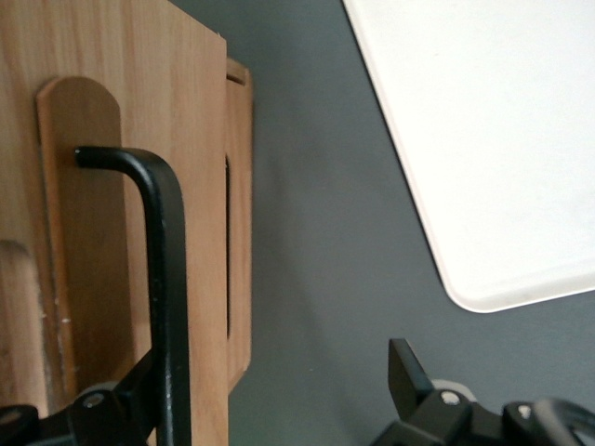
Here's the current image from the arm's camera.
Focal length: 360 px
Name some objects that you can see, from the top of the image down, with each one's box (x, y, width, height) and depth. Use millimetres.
- wooden cabinet: [0, 0, 252, 446], 190 mm
- white plastic tray: [344, 0, 251, 312], 324 mm

